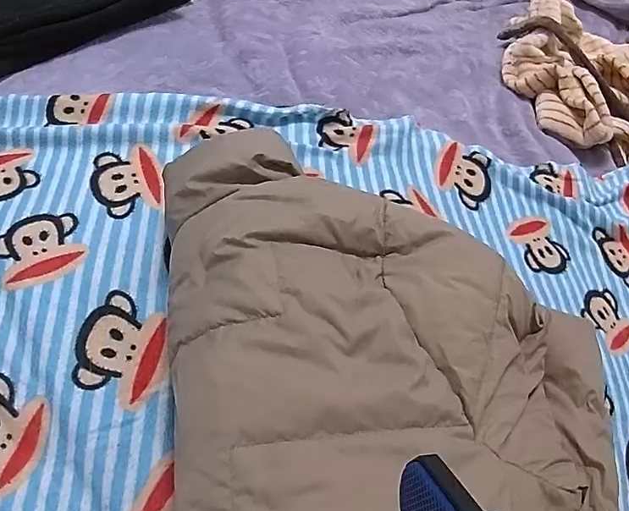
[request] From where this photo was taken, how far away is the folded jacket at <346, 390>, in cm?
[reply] 26.2 cm
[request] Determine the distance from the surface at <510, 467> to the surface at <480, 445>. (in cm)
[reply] 2.3 cm
